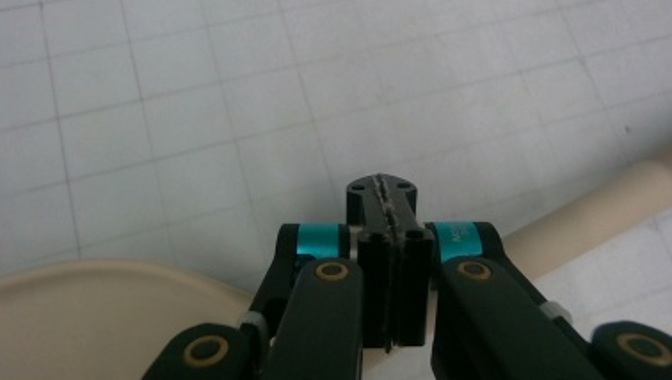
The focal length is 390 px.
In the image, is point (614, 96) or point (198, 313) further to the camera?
point (614, 96)

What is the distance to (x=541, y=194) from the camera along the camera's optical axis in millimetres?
119

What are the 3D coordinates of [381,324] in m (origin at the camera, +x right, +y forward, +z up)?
(0.009, 0.074, -0.026)

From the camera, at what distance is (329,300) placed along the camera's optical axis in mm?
60

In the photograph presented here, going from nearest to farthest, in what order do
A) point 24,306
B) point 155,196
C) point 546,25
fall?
1. point 24,306
2. point 155,196
3. point 546,25

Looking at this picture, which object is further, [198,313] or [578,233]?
[578,233]

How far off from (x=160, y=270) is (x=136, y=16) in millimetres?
84

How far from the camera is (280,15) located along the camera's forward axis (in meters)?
0.126

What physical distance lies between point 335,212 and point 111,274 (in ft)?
0.192

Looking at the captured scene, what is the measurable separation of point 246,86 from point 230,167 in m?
0.027

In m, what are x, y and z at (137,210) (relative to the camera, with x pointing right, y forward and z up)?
(-0.056, 0.109, -0.006)

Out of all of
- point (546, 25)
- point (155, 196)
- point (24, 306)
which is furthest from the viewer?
point (546, 25)

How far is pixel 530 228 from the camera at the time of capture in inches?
4.55

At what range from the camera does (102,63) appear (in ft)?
0.387

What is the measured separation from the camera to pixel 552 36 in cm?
13.2

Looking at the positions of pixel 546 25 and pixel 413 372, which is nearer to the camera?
pixel 413 372

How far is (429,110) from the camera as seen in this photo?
0.122m

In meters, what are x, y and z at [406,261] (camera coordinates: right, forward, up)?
(0.013, 0.073, -0.014)

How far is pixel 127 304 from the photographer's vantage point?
0.089 meters

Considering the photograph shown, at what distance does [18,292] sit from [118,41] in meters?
0.077

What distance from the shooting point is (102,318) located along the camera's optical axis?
8.8 cm

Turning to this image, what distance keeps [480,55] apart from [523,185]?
0.045 m
